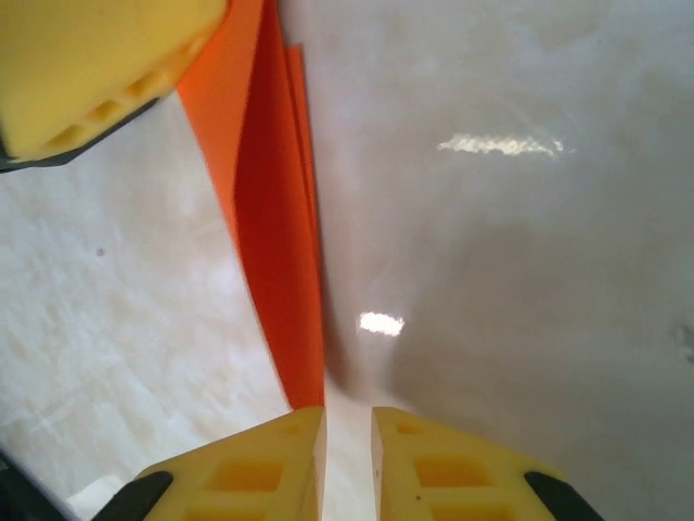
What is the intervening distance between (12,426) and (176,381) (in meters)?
0.213

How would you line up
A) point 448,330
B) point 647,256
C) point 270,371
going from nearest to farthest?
point 647,256 < point 448,330 < point 270,371

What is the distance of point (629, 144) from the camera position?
0.211ft

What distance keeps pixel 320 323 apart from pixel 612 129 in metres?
0.070

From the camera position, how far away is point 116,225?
14.8 cm

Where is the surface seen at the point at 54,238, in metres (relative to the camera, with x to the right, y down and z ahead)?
(-0.123, -0.011, 0.177)

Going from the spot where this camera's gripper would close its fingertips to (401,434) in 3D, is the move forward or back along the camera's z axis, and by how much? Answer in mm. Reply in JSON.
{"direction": "back", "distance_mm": 18}

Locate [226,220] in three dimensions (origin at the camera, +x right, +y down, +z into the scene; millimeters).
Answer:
(-33, -12, 116)

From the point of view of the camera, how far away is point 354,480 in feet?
0.373

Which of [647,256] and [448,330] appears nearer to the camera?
[647,256]

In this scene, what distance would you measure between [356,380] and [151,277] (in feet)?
0.271

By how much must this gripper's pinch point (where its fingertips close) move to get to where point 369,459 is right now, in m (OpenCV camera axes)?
(0.005, 0.015, 0.016)

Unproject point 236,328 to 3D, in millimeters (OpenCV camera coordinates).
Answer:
(-32, 19, 125)

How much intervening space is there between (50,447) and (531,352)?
28.2 centimetres

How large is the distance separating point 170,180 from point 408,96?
78 millimetres

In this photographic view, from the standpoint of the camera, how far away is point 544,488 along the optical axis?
5.9cm

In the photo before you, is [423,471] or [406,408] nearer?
[423,471]

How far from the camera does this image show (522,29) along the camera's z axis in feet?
0.224

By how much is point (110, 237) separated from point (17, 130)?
0.069 m

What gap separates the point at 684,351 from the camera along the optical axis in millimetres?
67

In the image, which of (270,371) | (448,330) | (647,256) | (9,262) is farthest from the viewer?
(9,262)

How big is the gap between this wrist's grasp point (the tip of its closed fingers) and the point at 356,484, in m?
0.031

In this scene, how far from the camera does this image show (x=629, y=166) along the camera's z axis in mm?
65

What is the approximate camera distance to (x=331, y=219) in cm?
9.8

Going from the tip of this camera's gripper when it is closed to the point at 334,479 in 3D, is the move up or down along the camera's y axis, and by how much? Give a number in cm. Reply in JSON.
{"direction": "down", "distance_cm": 2.4}

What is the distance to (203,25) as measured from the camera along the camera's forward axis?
3.57 inches

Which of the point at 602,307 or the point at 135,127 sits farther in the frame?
the point at 135,127
